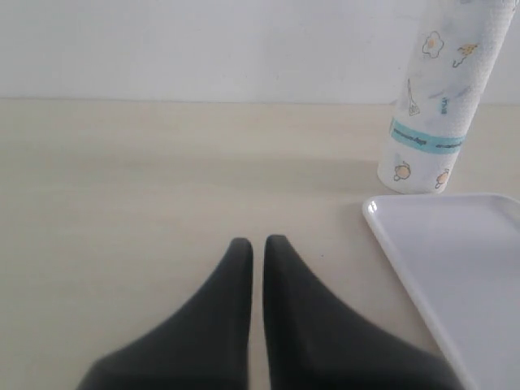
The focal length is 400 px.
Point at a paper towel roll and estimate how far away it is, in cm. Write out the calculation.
Position in the image: (439, 106)
Opposite edges: (406, 75), (477, 104)
Apparent size = √((477 − 406)² + (104 − 75)²) = 77 px
Physical size ≈ 7.9 cm
Distance from the camera = focal length × physical size ÷ apparent size = 400 × 7.9 ÷ 77 = 41.0 cm
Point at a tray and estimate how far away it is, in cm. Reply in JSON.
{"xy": [454, 276], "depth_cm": 35.4}
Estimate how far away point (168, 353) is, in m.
0.059
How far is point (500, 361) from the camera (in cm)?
28.7
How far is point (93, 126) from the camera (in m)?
0.565
